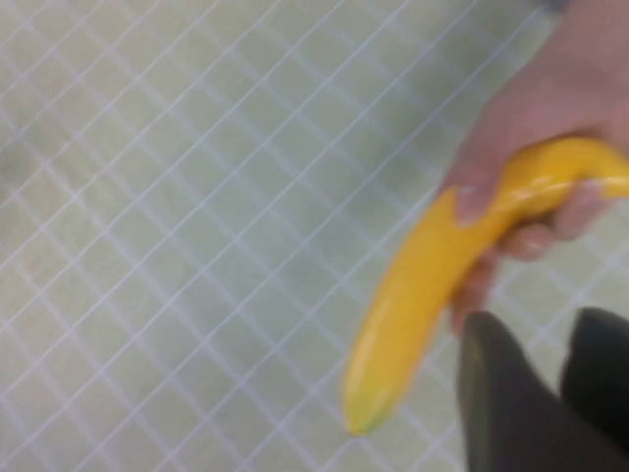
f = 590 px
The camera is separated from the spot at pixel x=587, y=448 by 6.9 cm.
